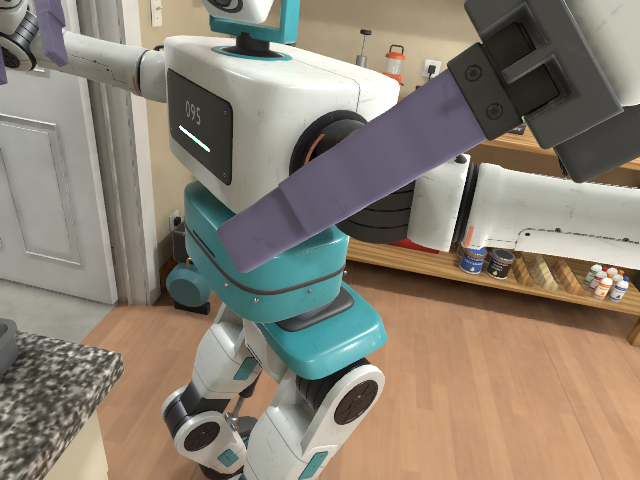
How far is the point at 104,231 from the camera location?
172.3 cm

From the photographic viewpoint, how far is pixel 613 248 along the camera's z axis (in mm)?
337

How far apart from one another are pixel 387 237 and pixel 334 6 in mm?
2118

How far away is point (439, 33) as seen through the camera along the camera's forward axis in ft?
7.018

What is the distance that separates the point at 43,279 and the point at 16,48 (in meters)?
1.505

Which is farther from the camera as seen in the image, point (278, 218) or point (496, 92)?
point (278, 218)

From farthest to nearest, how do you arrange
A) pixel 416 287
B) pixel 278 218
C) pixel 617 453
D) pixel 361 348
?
pixel 416 287, pixel 617 453, pixel 361 348, pixel 278 218

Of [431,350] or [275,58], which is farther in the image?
[431,350]

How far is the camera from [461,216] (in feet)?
1.216

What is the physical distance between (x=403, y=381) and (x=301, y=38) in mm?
1790

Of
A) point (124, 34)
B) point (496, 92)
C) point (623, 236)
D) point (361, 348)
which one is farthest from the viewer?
point (124, 34)

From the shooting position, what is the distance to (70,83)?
142.8 centimetres

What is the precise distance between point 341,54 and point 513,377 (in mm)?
1795

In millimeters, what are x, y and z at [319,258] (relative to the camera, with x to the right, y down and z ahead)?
(-1, 25, 582)

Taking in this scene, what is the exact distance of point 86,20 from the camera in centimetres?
136.6

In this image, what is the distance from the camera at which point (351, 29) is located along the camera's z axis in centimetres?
219.5

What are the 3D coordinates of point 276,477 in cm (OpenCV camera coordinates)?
(-7.5, 41.1, 73.1)

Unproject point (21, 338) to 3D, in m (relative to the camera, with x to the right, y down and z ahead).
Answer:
(-0.369, 0.122, 0.523)

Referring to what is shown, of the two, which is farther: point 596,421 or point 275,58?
point 596,421

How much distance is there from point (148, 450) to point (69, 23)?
137.5cm

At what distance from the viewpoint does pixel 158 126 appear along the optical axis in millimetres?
1727

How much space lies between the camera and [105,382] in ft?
1.626

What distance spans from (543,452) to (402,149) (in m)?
1.769
